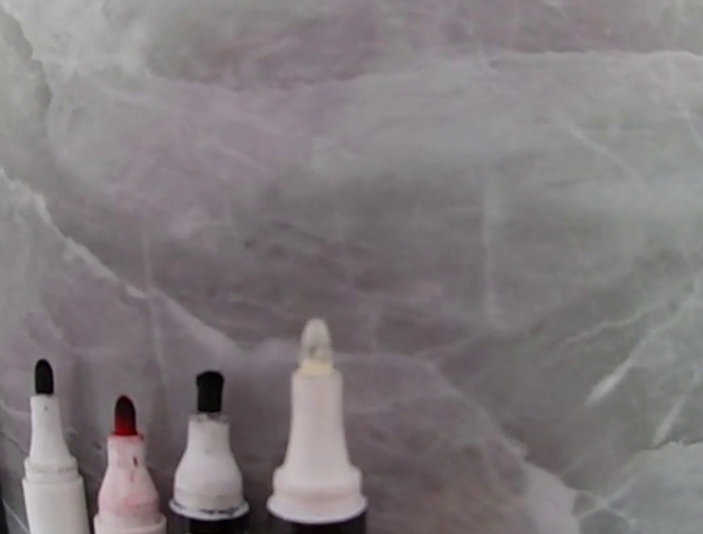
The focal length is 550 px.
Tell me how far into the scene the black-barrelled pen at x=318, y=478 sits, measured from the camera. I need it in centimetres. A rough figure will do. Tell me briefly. 7 cm.
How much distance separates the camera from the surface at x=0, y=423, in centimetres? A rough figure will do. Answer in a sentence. The depth is 11 cm.
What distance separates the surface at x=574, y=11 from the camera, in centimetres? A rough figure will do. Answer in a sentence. The surface at x=574, y=11 sits about 10 cm away.
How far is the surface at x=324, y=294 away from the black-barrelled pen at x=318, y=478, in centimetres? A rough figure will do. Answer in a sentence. They're about 4 cm apart.
